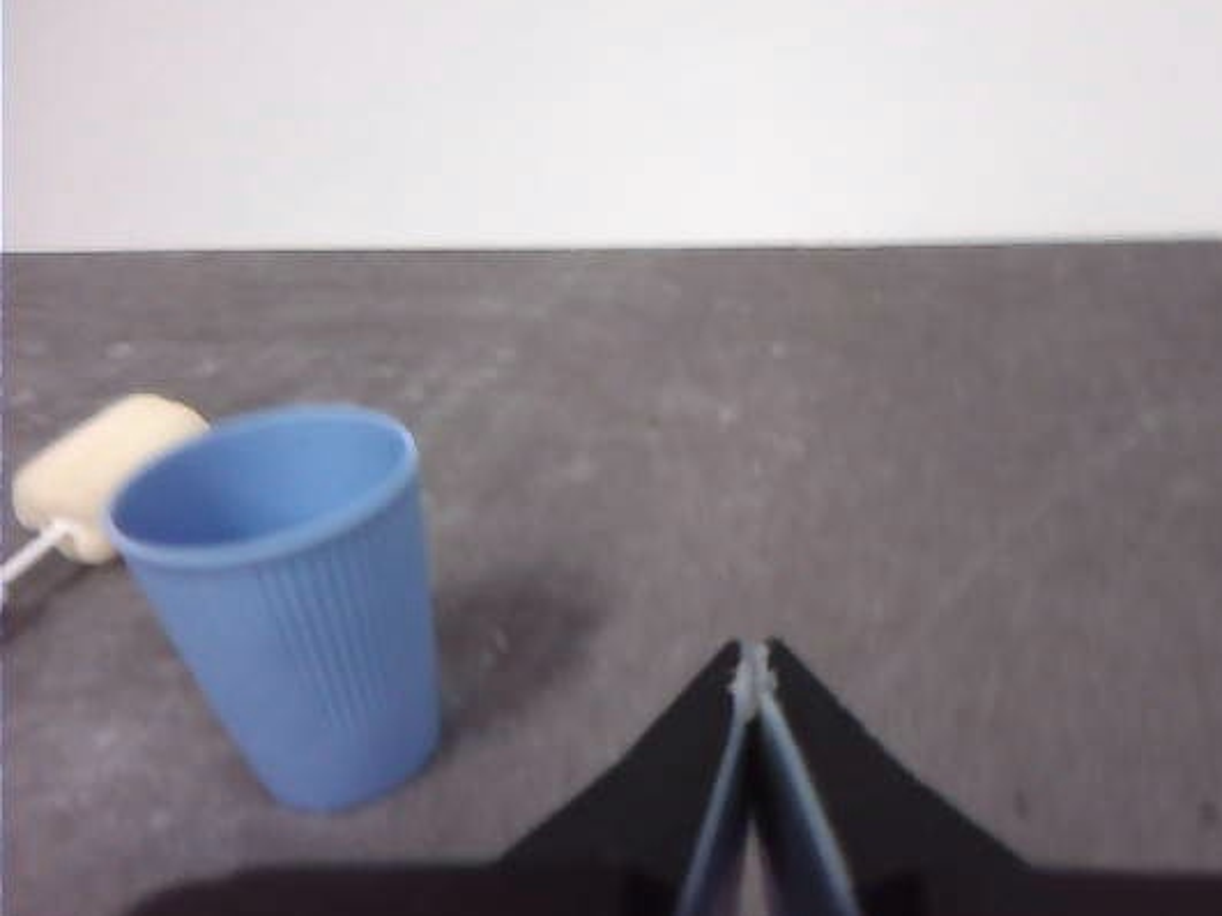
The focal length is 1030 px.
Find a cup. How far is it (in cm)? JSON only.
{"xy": [247, 514], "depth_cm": 31.8}
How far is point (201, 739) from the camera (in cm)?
35.1
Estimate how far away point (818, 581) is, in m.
0.407
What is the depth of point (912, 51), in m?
0.676
